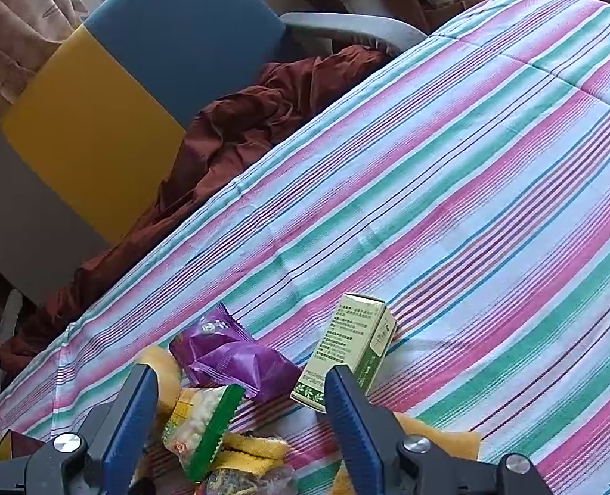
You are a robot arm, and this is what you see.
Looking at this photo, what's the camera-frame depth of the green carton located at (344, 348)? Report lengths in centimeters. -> ~20.2 cm
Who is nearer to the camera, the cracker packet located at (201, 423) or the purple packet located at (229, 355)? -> the cracker packet
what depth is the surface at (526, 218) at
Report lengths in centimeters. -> ~21.9 cm
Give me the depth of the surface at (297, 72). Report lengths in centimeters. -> ~59.3 cm
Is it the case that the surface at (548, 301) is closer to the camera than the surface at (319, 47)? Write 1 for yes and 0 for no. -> 1
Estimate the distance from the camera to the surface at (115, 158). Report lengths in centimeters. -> ~83.1 cm
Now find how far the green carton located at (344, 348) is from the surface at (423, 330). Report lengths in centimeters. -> ~5.4 cm
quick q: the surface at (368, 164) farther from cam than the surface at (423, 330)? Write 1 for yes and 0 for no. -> 1
